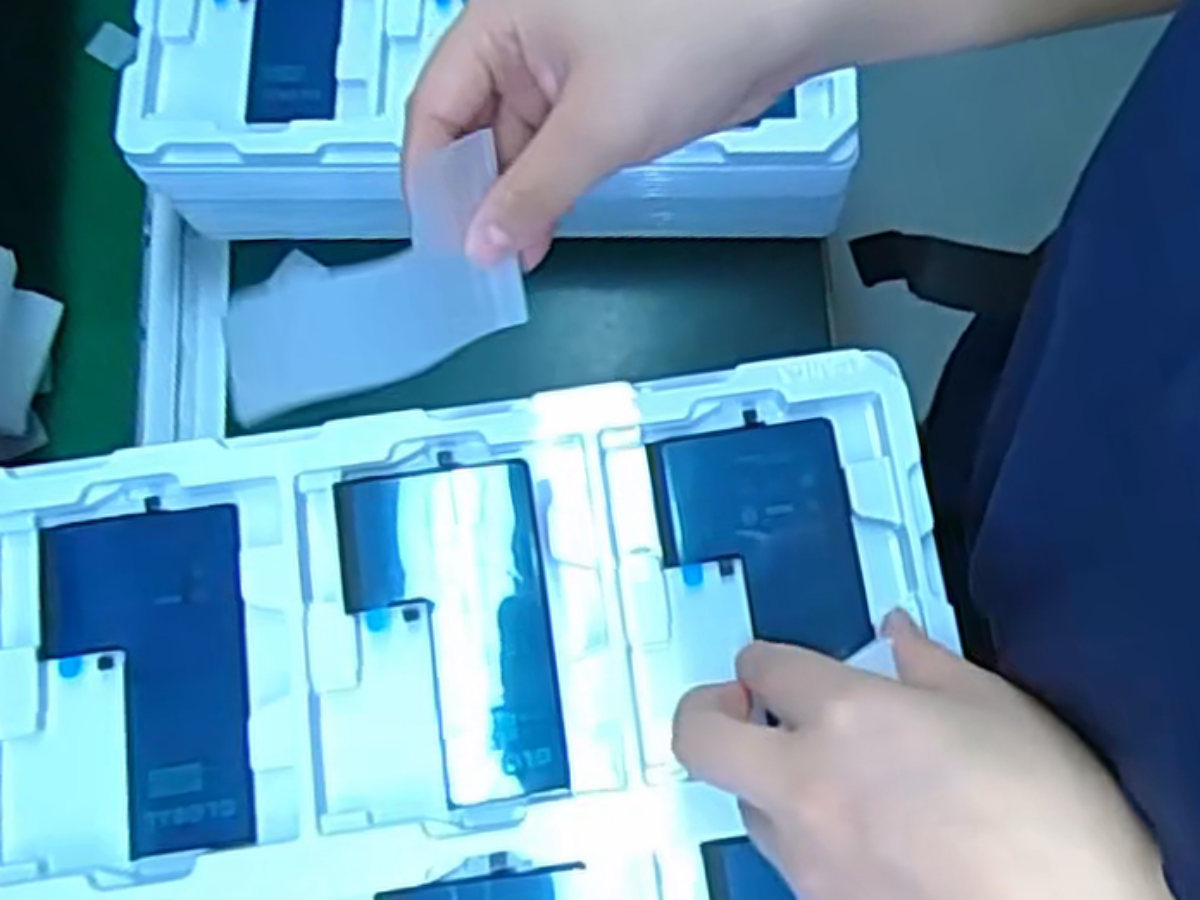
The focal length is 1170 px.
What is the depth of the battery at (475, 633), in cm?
38.4
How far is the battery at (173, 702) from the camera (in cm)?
38.1
